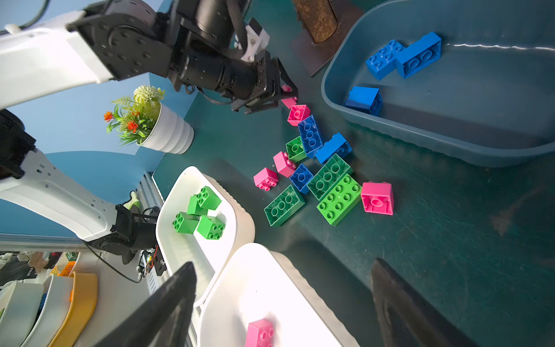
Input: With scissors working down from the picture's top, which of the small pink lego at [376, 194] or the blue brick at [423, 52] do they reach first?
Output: the blue brick
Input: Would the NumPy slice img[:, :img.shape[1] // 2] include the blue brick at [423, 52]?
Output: no
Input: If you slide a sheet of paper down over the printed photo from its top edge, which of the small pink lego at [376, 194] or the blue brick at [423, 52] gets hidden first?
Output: the blue brick
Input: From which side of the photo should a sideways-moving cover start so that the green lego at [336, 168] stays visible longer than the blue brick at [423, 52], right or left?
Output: right
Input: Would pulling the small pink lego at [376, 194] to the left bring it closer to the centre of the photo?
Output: yes
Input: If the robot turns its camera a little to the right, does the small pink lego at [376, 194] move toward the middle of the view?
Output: yes
